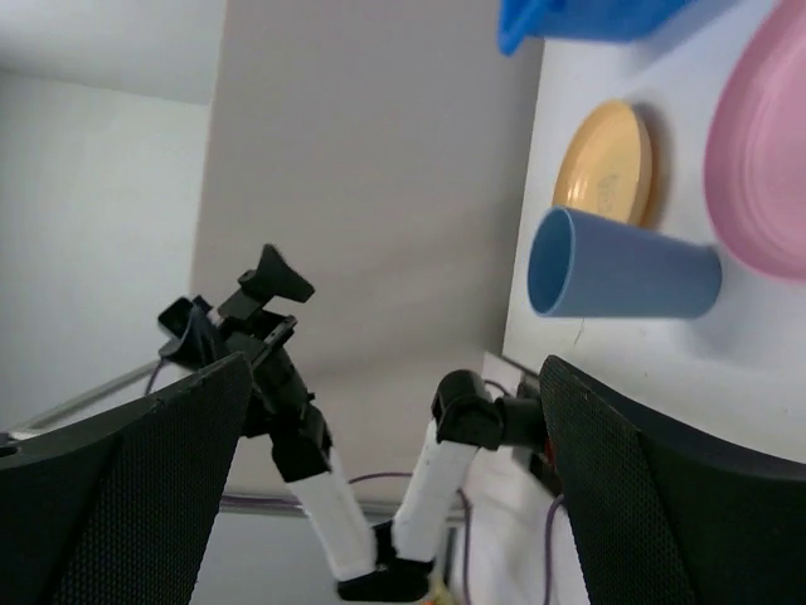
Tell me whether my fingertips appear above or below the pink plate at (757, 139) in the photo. The fingertips appear below the pink plate at (757, 139) in the photo.
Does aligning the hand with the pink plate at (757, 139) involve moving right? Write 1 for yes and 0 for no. 1
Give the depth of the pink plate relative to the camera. Roughly 0.345 m from the viewpoint.
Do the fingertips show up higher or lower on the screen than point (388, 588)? The fingertips are higher in the photo.
